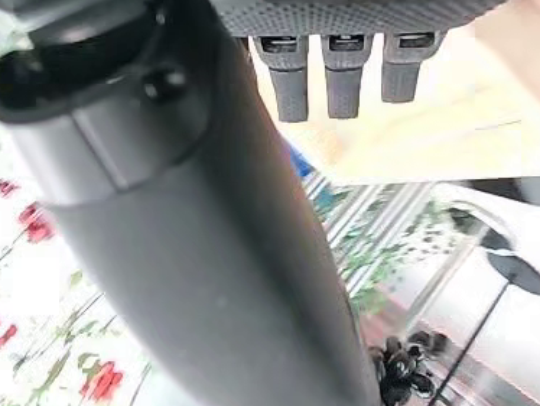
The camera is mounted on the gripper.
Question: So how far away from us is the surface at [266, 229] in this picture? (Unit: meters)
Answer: 0.076

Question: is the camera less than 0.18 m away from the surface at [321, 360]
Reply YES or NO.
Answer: YES

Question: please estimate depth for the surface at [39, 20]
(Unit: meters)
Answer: 0.055

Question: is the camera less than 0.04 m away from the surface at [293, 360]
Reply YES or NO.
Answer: NO

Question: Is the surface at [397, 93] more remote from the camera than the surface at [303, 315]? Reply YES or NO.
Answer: YES

